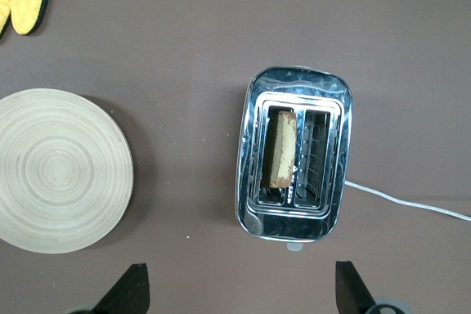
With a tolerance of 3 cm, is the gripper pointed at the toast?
no
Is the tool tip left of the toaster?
yes
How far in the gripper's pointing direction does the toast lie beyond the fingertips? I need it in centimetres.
24.1 cm
